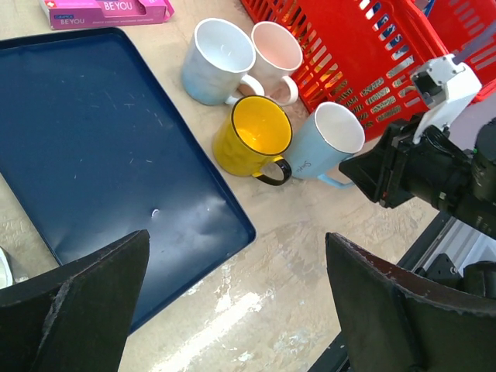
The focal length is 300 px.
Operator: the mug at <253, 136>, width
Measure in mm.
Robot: 92 millimetres
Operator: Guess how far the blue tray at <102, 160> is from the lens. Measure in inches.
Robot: 14.4 inches
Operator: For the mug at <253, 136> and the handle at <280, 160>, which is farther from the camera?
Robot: The mug
